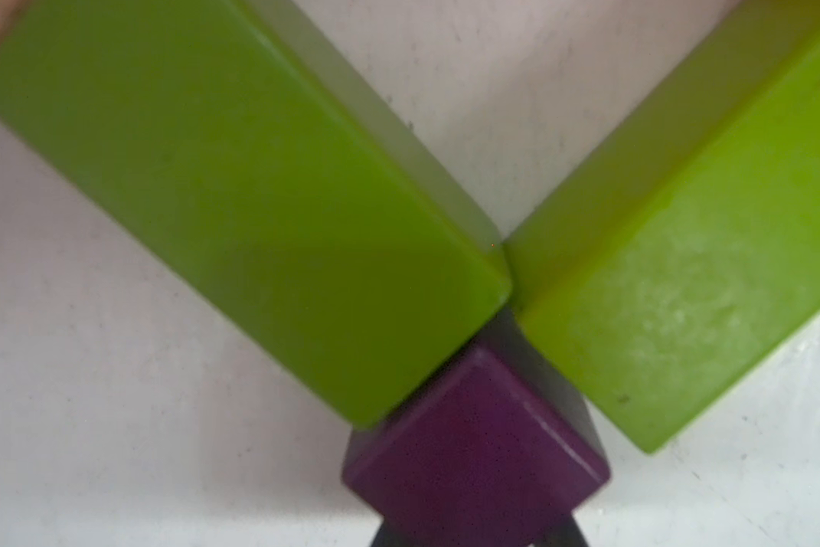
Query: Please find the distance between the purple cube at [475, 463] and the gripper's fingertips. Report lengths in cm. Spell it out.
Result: three centimetres
